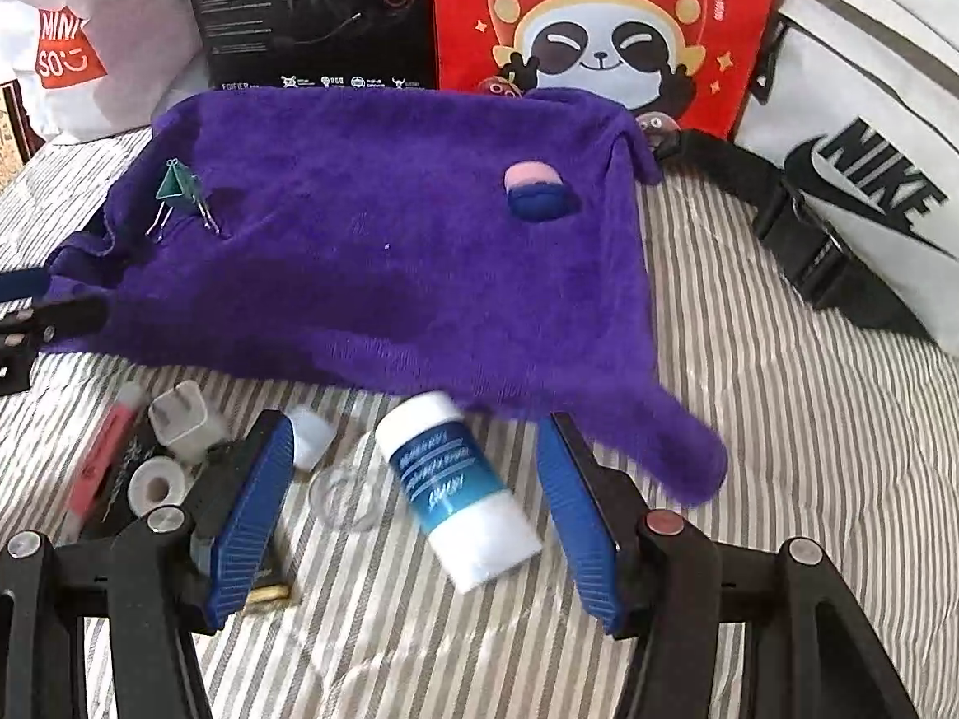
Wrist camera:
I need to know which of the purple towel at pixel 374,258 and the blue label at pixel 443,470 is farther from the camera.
the purple towel
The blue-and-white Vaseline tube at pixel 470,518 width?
about 3.3 cm
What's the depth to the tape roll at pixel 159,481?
about 18.3 cm
